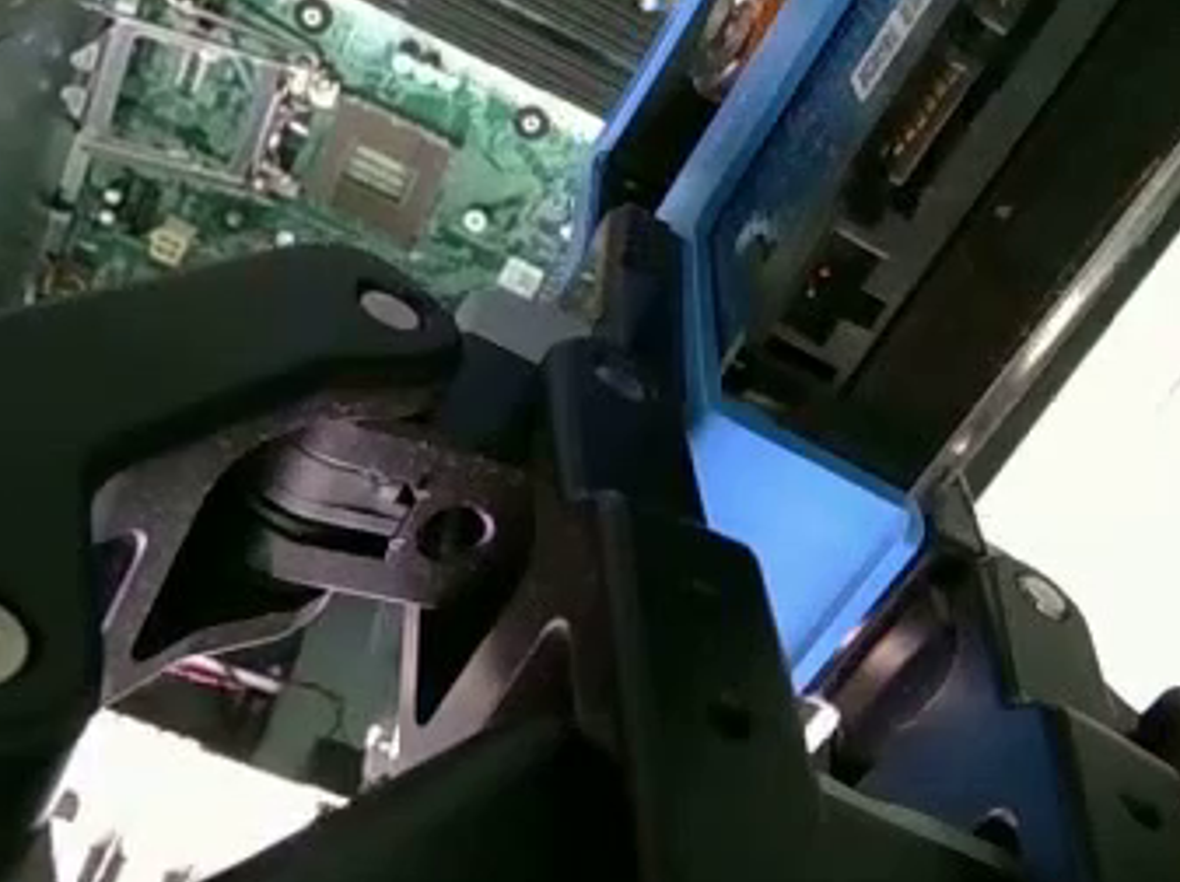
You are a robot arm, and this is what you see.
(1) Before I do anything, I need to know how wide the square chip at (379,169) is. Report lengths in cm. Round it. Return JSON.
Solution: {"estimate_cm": 4}
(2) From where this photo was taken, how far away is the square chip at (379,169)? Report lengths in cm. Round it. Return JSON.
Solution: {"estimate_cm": 46}
